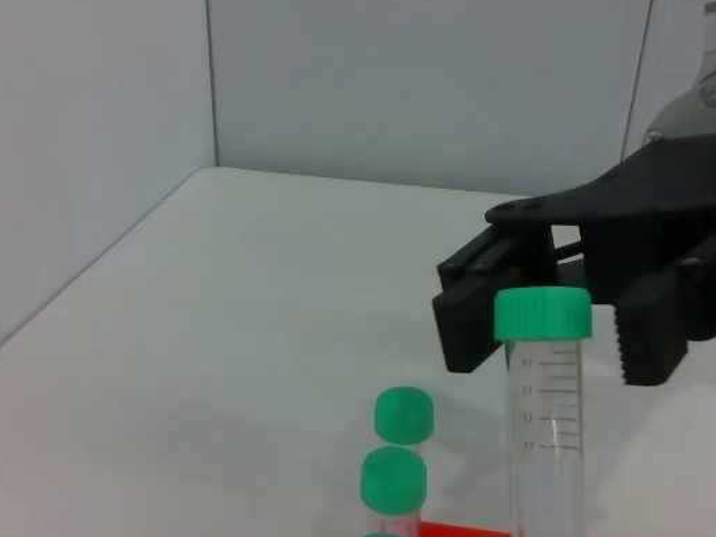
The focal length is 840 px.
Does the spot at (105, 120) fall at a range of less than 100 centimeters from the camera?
yes
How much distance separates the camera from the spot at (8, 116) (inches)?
19.4 inches
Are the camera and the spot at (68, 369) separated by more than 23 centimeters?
yes
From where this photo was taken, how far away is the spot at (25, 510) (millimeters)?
397 millimeters
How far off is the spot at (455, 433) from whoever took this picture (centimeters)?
46.2 centimeters
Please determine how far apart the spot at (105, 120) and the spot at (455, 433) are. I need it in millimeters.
339 millimeters
